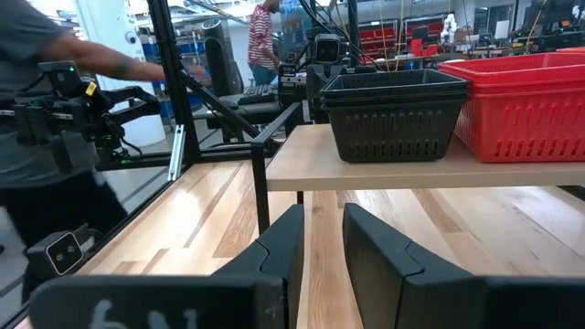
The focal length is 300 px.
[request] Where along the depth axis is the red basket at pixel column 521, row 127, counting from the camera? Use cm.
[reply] Depth: 22.3 cm.
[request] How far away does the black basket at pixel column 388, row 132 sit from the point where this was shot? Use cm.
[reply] Roughly 24.7 cm from the viewpoint.
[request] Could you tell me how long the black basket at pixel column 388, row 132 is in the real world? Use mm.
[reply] About 96 mm, I think.
